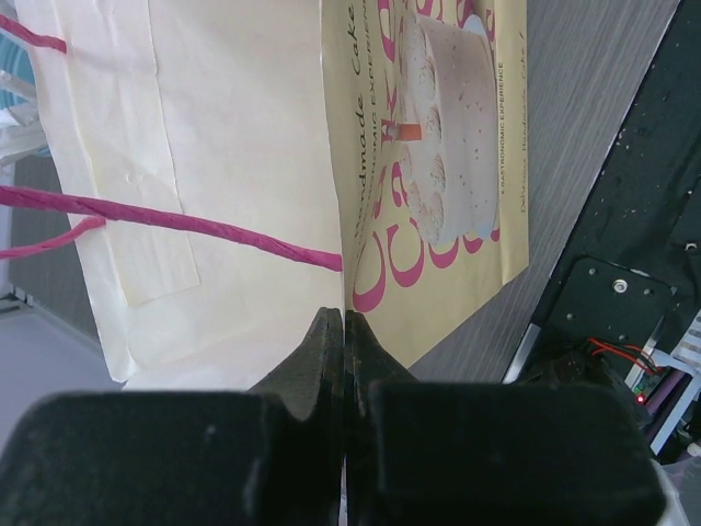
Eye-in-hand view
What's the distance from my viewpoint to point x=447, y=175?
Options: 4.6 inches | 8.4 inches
8.4 inches
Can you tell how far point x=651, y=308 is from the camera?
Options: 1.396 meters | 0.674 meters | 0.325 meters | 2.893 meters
0.325 meters
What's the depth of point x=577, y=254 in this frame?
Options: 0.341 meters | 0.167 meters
0.341 meters
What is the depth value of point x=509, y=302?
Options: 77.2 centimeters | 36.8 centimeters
36.8 centimeters
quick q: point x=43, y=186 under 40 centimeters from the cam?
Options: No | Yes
No
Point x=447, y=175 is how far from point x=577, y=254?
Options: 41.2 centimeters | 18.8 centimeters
18.8 centimeters
